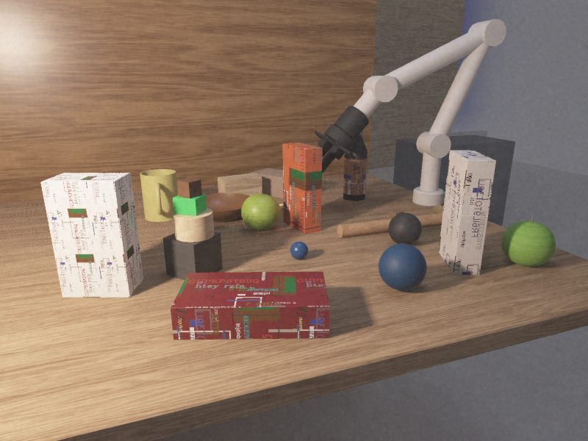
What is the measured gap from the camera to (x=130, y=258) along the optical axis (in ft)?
1.989

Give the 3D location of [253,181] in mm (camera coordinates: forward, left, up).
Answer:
(1055, 98, 96)

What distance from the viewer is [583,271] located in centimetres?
68.2

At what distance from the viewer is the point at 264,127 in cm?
125.0

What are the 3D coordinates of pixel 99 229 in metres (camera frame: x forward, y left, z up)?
(0.572, 0.258, -0.012)

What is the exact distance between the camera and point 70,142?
108.9cm

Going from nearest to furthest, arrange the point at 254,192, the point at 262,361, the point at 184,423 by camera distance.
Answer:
the point at 184,423 < the point at 262,361 < the point at 254,192

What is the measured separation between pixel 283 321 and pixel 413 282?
202 mm

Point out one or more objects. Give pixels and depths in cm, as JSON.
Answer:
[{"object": "block", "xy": [192, 256], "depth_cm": 63.3}, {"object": "box", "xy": [251, 306], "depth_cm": 49.5}, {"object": "ball", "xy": [405, 228], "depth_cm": 75.8}]

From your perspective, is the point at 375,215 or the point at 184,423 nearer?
the point at 184,423

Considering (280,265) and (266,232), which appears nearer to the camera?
(280,265)

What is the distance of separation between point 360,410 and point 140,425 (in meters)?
1.201

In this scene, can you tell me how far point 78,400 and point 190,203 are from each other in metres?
0.301

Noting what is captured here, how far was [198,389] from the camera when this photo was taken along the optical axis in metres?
0.425

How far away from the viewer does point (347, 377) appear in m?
0.461

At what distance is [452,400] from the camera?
1486mm

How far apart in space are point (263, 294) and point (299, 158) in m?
0.367

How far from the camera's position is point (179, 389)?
1.396 ft
